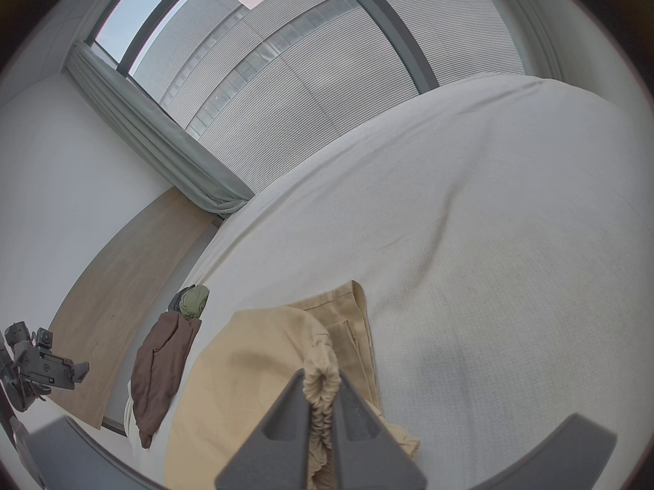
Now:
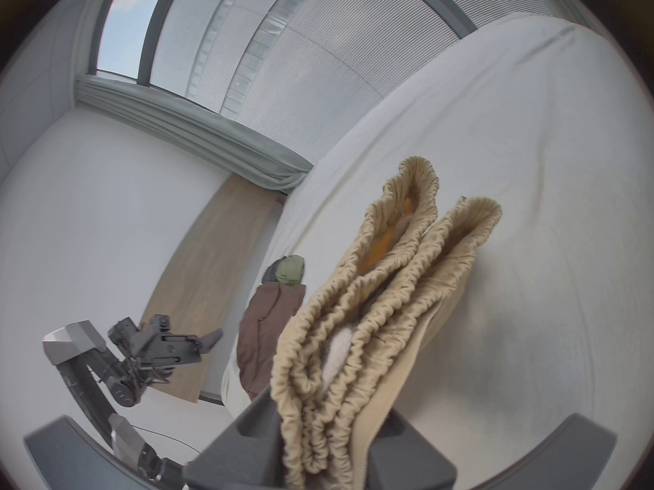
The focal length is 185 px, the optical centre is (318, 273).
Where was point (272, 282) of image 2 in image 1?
[175, 311]
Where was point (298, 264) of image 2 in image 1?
[200, 297]
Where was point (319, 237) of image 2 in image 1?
[226, 270]
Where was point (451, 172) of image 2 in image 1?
[347, 219]
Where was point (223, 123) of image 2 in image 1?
[176, 134]
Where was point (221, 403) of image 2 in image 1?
[124, 434]
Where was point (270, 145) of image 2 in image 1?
[216, 167]
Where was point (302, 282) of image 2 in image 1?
[200, 317]
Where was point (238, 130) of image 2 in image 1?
[189, 144]
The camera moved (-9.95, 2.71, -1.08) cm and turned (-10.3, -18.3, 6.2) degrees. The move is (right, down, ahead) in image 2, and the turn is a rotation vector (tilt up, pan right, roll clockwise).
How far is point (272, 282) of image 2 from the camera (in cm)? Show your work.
In image 1: (175, 311)
Lens distortion: too large to triangulate
Depth ≈ 59.1 cm
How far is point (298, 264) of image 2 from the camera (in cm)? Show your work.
In image 1: (200, 297)
Lens distortion: too large to triangulate
Depth ≈ 54.1 cm
